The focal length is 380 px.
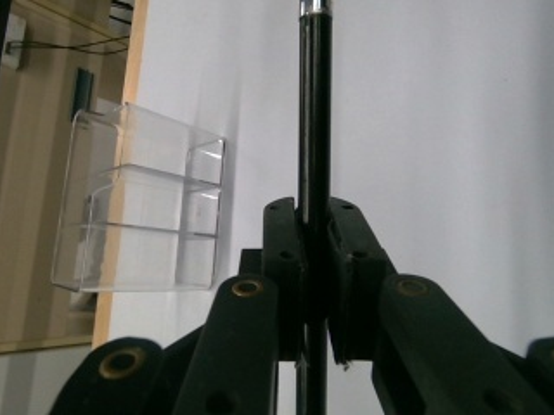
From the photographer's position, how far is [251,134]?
291 millimetres

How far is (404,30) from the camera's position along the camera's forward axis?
21.0cm

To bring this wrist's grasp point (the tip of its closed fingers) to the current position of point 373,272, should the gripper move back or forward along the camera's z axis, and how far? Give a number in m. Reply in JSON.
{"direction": "back", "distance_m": 0.039}

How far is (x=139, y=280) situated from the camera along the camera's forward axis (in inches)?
9.81

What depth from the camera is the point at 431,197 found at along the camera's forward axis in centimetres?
18.6

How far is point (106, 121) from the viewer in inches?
11.22

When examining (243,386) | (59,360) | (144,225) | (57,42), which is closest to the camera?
(243,386)

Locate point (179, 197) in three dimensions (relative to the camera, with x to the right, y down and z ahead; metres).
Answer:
(-0.072, -0.007, 0.275)

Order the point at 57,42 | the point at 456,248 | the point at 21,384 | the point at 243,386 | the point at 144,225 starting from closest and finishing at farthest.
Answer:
1. the point at 243,386
2. the point at 456,248
3. the point at 144,225
4. the point at 21,384
5. the point at 57,42

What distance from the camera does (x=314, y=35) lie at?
0.07m

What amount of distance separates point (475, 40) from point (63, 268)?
0.29m

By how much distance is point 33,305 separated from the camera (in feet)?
4.08

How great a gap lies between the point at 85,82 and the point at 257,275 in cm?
159.6

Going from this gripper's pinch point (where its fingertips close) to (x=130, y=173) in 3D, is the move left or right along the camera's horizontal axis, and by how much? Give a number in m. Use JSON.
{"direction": "left", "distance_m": 0.106}

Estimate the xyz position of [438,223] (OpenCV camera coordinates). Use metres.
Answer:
(0.078, 0.008, 0.182)

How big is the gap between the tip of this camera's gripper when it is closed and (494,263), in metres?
0.10

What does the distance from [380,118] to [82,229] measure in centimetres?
22.3

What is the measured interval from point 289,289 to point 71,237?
9.79 inches

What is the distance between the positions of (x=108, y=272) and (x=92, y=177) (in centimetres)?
9.0

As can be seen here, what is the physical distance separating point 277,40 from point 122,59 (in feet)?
5.02

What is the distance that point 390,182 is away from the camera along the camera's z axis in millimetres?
203

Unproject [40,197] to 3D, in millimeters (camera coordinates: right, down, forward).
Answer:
(-822, -33, 1278)

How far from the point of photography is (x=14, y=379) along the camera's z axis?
115.7 cm

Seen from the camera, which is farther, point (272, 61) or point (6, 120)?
point (6, 120)

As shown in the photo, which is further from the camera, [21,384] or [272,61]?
[21,384]

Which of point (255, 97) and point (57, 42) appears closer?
point (255, 97)

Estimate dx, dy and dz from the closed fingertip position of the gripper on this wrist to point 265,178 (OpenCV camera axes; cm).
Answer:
(-1.7, -2.7, 15.9)
